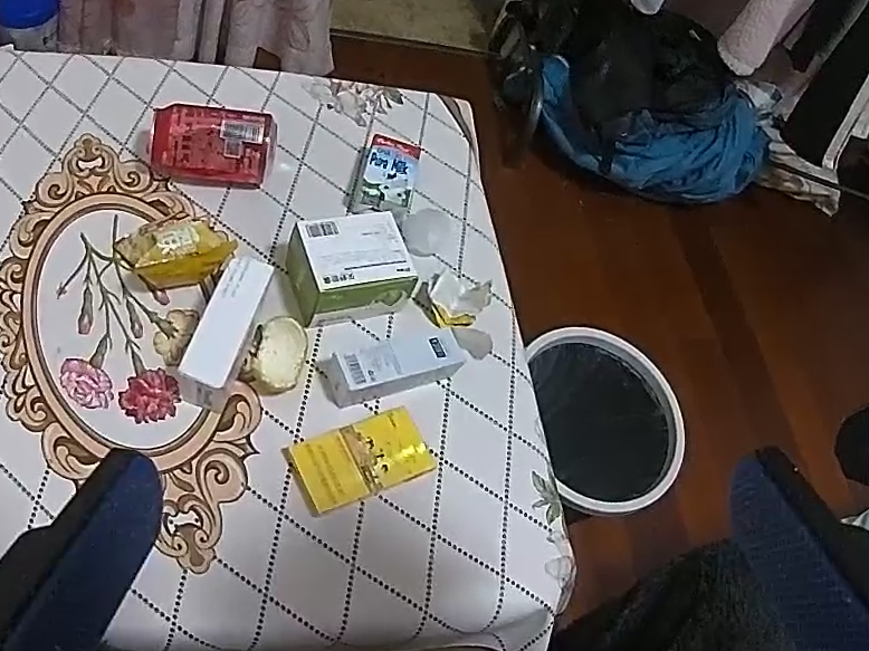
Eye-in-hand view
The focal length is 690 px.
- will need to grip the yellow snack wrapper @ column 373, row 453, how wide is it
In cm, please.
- About 5.2 centimeters across.
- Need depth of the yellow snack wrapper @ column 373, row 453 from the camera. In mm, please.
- Around 479 millimeters.
